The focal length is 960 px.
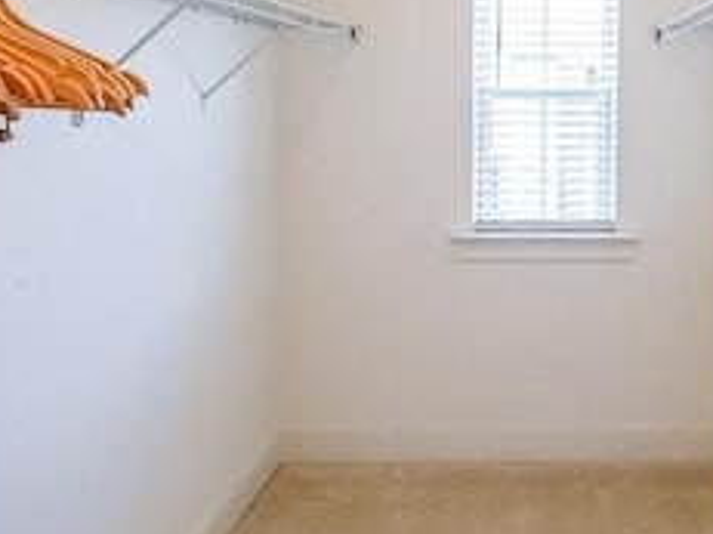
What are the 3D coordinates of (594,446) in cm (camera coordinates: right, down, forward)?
(97, 71, 390)

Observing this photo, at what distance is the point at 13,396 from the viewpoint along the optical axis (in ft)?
7.10

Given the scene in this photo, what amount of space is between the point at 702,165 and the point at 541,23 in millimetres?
862

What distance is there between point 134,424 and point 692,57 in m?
2.37

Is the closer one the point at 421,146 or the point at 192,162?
the point at 192,162

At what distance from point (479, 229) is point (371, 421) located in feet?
2.89

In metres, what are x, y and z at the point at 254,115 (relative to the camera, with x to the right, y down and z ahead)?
(-0.36, -0.56, 3.60)

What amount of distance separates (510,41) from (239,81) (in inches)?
42.5

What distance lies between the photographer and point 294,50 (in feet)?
12.7

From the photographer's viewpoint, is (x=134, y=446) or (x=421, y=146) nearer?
(x=134, y=446)

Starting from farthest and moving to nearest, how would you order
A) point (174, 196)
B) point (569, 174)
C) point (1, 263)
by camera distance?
point (569, 174), point (174, 196), point (1, 263)

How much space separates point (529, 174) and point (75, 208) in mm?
1993

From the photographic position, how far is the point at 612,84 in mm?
3676

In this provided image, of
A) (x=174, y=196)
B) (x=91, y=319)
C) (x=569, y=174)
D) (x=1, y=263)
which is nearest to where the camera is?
(x=1, y=263)

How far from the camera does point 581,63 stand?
3.69 meters

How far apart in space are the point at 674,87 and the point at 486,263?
3.40 feet

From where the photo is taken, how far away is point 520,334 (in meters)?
3.91

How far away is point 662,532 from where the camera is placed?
3.29 m

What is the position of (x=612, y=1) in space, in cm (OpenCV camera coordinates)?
(101, -105, 361)

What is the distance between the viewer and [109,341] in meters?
2.57

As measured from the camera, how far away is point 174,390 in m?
3.02

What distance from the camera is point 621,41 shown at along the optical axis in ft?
11.9

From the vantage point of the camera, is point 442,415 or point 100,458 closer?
point 100,458
